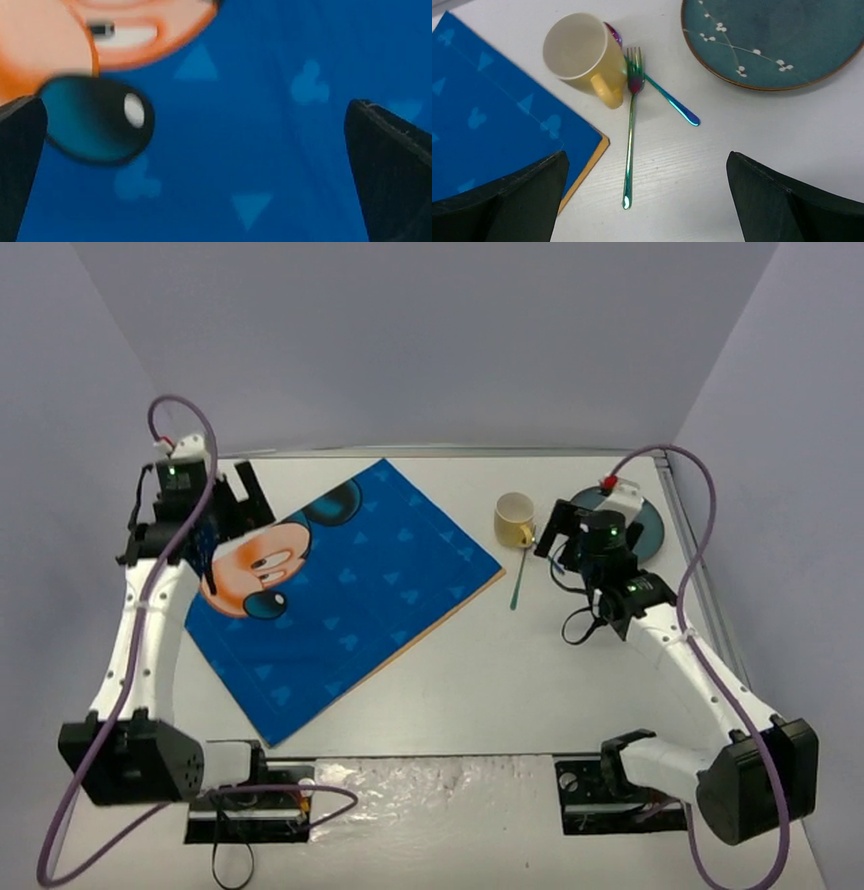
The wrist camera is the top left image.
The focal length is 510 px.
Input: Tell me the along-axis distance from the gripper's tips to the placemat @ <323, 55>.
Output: Roughly 7 inches ahead of the tips.
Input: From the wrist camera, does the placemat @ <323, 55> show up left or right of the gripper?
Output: Right, that's it.
